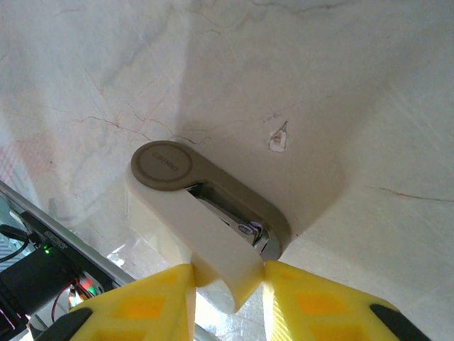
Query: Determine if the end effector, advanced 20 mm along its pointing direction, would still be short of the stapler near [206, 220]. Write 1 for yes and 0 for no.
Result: 0
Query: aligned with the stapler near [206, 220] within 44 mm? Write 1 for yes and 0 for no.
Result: 1
